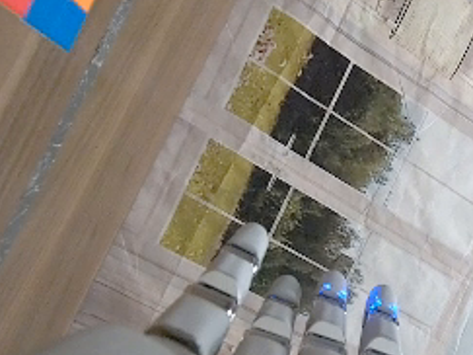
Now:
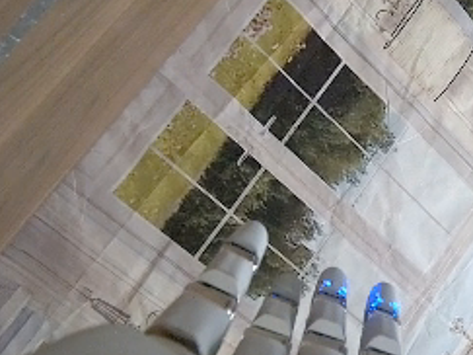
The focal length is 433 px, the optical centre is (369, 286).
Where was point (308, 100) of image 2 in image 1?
[324, 110]
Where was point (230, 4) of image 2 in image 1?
[233, 33]
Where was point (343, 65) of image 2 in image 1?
[352, 65]
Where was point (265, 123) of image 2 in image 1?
[287, 143]
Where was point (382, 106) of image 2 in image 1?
[398, 97]
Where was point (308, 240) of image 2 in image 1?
[347, 248]
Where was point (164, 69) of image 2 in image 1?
[183, 113]
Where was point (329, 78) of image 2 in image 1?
[341, 83]
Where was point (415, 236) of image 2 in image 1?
[451, 221]
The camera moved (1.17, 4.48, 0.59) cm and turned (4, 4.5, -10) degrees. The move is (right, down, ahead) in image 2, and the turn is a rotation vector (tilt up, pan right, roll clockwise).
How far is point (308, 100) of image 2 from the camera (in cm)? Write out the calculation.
Match in image 1: (324, 110)
Lens distortion: small, but non-square pixels can throw off triangulation
Depth by eye ≈ 62.0 cm
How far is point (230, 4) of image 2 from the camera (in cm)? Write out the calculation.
Match in image 1: (233, 33)
Lens distortion: small, but non-square pixels can throw off triangulation
Depth by eye ≈ 57.9 cm
